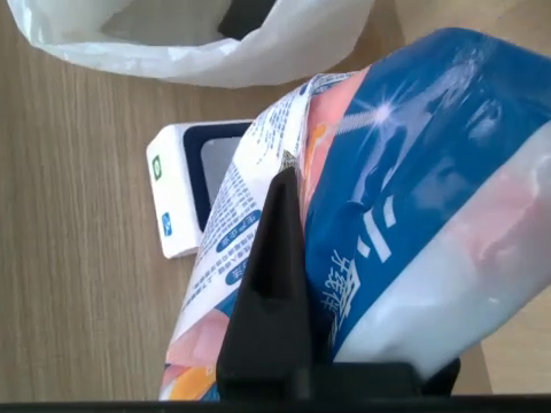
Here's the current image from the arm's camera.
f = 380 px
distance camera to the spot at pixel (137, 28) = 33.7 centimeters
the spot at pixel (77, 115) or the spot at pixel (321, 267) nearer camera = the spot at pixel (321, 267)
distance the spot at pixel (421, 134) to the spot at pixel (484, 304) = 3.0 centimeters
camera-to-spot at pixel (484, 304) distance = 6.0 centimeters
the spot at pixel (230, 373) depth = 6.9 centimeters
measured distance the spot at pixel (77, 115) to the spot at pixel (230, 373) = 28.9 centimeters
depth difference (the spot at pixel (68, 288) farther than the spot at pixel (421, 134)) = 20.2 centimeters
